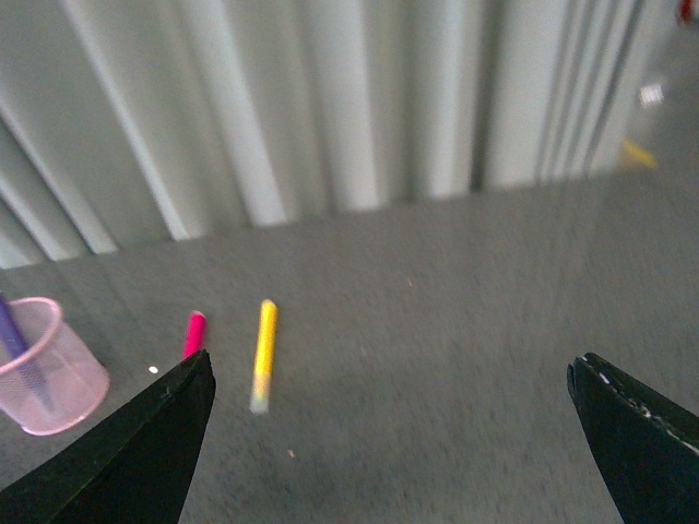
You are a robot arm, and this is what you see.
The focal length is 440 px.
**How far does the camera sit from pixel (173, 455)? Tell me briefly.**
0.083m or so.

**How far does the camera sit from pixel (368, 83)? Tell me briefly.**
0.518m or so.

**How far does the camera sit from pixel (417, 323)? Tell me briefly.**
0.455m or so.

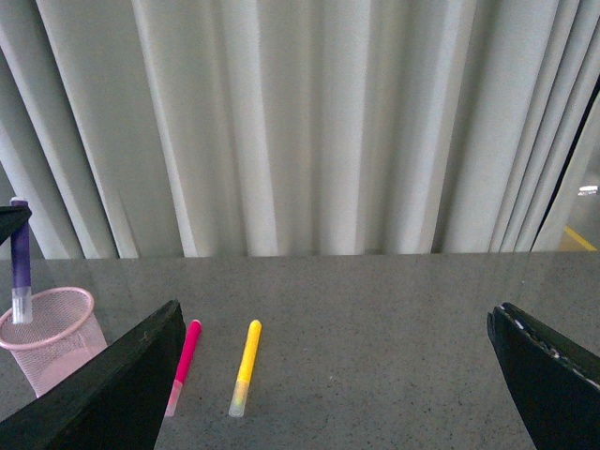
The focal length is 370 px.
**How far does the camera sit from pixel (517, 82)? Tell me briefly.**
0.493m or so.

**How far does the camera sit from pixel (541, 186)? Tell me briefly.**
0.584m or so.

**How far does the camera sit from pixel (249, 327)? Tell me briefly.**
0.494m or so.

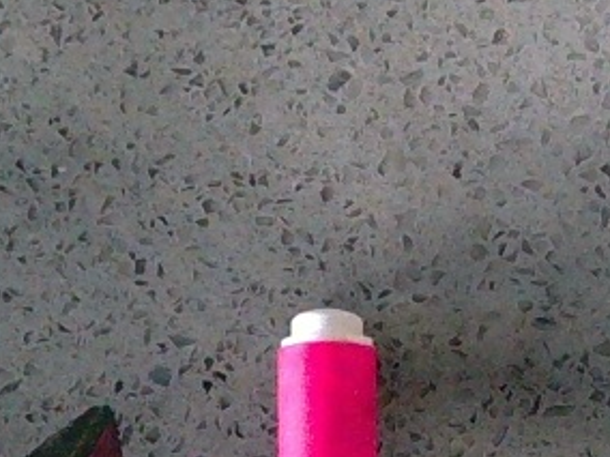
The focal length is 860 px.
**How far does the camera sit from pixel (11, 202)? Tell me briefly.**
0.162m or so.

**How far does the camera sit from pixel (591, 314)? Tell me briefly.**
0.135m or so.

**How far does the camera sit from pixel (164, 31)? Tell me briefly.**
0.166m or so.

